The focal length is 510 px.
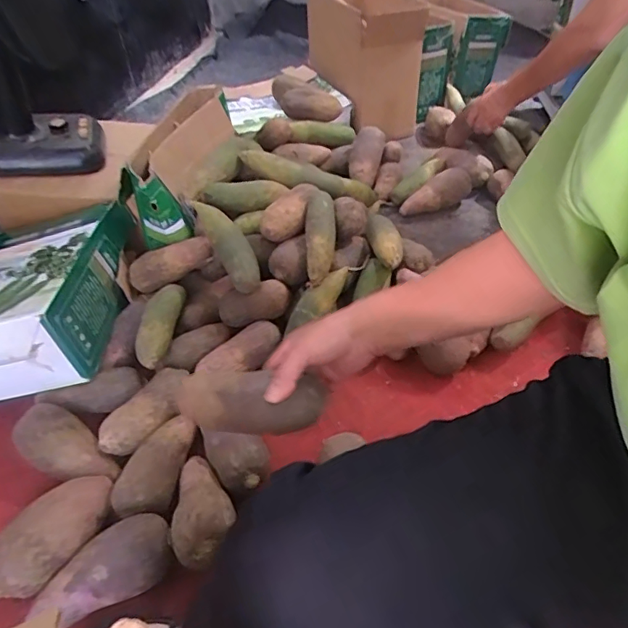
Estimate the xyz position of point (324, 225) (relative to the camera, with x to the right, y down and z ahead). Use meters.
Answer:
(0.018, -0.153, 0.895)

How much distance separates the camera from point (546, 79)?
109.4 centimetres

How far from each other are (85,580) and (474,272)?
0.54m

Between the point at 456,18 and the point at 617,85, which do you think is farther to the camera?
the point at 456,18

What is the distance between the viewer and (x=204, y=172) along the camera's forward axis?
0.99 meters

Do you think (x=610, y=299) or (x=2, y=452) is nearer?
(x=610, y=299)

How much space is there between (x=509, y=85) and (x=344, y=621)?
119.7cm

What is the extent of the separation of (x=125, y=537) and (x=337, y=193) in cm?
74.2

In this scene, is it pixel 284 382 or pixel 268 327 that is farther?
pixel 268 327

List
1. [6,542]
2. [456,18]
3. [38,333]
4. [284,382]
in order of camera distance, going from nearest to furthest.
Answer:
[284,382]
[6,542]
[38,333]
[456,18]

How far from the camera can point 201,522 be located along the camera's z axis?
60.7 cm

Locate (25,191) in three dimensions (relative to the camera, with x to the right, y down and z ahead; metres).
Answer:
(-0.586, -0.248, 1.045)

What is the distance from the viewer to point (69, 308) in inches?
30.25

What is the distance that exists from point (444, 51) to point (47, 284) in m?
1.29

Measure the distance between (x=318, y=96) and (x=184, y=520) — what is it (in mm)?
1145

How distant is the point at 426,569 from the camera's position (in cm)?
25.0

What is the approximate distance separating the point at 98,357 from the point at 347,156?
840mm

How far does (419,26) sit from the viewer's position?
1.40 m

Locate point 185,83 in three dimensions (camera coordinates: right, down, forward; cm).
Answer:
(-48.9, -87.8, 195.5)

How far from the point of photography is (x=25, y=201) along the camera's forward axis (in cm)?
106.3

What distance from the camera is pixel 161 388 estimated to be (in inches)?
30.78

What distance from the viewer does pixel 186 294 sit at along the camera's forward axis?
930mm

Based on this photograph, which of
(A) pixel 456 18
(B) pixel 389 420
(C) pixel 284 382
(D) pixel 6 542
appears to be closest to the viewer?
(C) pixel 284 382
